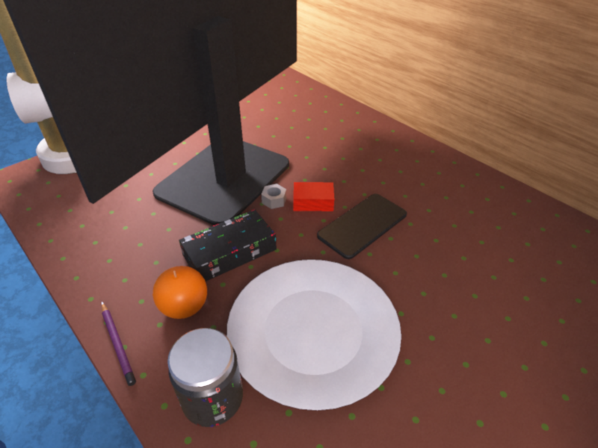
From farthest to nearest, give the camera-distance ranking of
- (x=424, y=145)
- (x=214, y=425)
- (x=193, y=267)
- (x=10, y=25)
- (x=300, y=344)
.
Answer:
(x=424, y=145)
(x=10, y=25)
(x=193, y=267)
(x=300, y=344)
(x=214, y=425)

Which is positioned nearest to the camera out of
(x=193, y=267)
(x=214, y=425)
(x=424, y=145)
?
(x=214, y=425)

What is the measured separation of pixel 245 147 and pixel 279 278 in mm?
343

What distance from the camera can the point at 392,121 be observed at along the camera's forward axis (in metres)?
0.967

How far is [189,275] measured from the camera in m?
0.570

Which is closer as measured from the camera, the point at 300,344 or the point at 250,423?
the point at 250,423

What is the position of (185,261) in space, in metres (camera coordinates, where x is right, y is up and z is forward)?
(-0.172, -0.057, 0.669)

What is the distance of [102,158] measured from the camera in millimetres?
555

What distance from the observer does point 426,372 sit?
1.772 feet

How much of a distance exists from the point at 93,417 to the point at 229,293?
3.097 feet

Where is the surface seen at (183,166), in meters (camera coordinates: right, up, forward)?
(-0.216, 0.107, 0.826)

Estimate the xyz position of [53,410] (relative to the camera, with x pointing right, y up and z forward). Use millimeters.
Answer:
(-720, -547, 1296)

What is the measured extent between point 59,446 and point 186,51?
1.168 meters

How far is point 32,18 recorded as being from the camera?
423 millimetres

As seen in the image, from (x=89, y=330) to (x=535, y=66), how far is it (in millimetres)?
770

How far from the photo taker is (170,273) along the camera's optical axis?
570 mm

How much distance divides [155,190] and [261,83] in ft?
0.883

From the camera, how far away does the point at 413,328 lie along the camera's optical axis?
586mm

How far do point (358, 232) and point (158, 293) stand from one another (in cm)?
31.8

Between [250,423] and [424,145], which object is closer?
[250,423]

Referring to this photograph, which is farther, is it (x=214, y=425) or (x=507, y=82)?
(x=507, y=82)

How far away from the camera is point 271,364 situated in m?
0.539

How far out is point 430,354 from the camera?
0.559 meters
